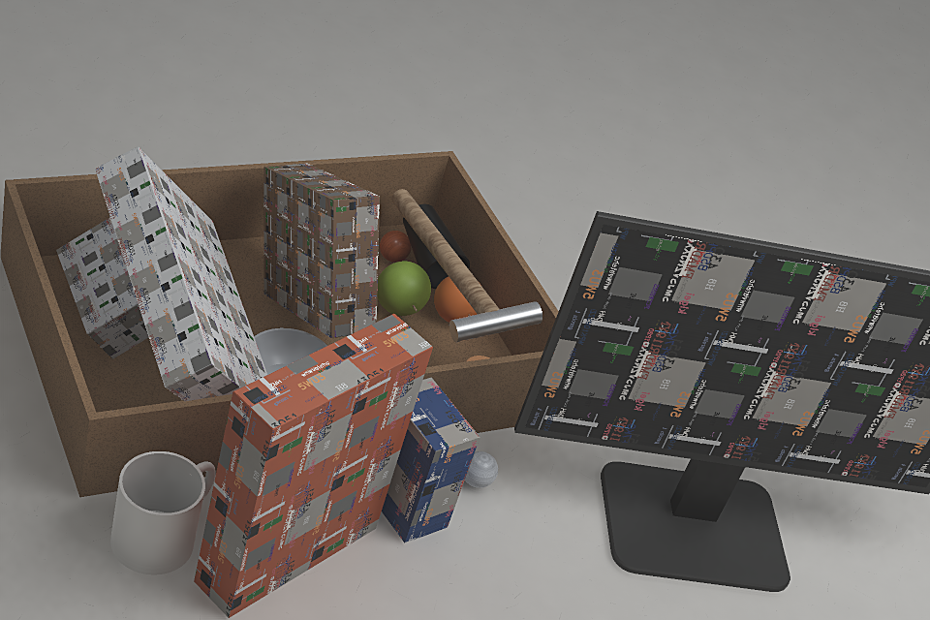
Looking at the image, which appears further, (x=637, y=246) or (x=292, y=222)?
(x=292, y=222)

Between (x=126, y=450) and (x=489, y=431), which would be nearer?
(x=126, y=450)

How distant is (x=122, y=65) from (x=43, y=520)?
0.88 meters

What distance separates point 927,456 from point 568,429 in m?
0.42

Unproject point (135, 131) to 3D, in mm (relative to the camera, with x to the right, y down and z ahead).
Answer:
(-464, -252, 2143)

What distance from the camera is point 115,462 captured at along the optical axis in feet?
5.32

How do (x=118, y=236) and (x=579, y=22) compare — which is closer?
(x=118, y=236)

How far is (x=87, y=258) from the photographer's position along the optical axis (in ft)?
5.96

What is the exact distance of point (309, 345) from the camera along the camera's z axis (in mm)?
1856

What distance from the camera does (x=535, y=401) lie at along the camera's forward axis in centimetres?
167.1

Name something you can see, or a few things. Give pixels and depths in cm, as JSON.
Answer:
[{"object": "ball", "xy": [395, 246], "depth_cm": 203.1}, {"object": "mug", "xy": [164, 493], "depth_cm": 162.3}]

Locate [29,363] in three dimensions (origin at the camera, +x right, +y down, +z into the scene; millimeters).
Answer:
(-504, 62, 1762)

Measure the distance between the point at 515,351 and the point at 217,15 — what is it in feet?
2.73

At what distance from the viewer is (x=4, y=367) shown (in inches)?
68.82

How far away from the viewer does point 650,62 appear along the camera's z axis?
2.65 m

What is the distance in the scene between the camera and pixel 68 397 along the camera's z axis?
1.63 metres

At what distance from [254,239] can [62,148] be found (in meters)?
0.30

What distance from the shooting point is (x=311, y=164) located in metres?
1.98
